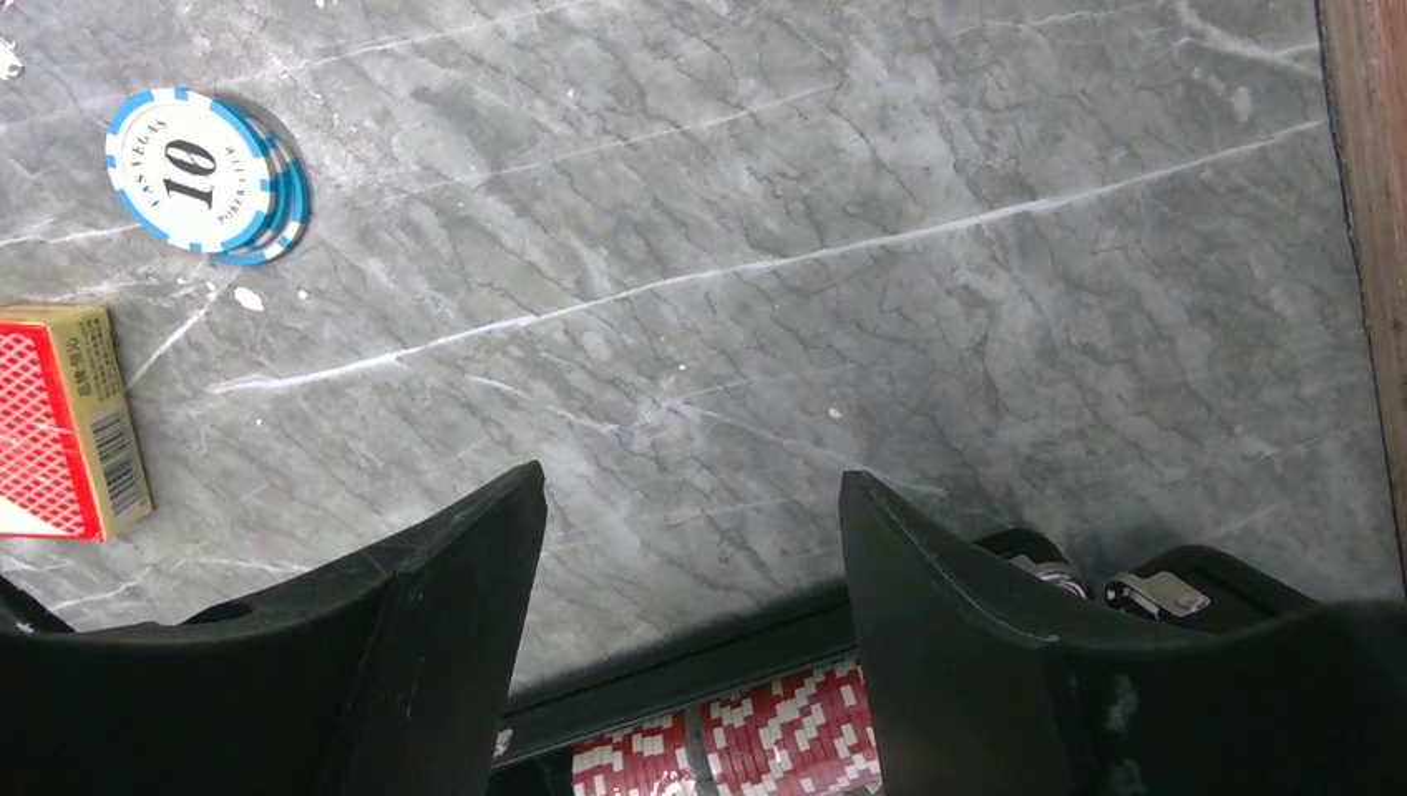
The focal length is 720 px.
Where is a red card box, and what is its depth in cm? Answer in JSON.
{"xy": [58, 423], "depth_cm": 19.1}
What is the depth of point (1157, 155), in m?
0.194
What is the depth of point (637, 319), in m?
0.207
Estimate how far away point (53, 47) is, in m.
0.178
